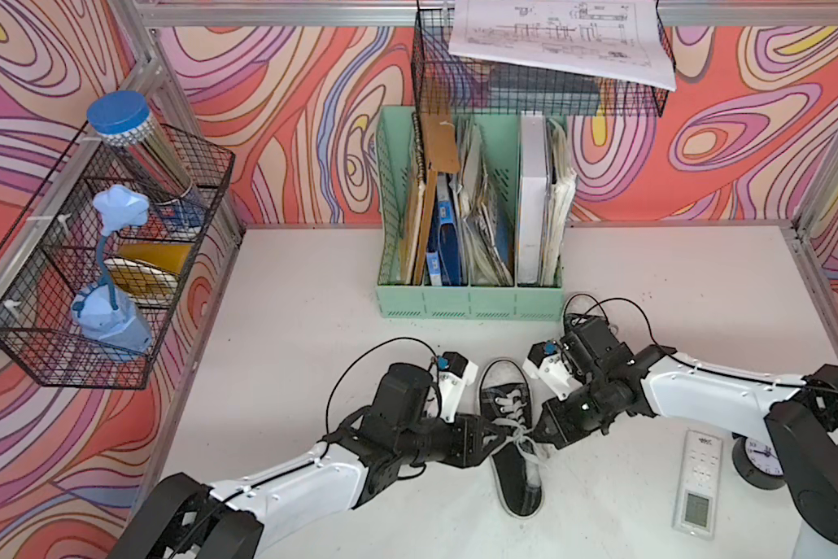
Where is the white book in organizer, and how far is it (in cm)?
(528, 272), 109.8 cm
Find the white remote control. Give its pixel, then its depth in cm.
(696, 496), 85.9 cm
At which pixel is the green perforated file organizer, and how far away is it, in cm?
(394, 299), 104.0 cm
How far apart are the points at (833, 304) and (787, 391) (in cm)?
75.1
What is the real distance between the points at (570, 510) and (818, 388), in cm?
44.8
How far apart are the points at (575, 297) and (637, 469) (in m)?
0.313
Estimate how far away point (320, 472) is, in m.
0.575
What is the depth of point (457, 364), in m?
0.811
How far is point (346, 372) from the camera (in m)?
0.777
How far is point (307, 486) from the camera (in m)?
0.549
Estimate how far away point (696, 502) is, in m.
0.857
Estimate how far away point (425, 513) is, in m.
0.875
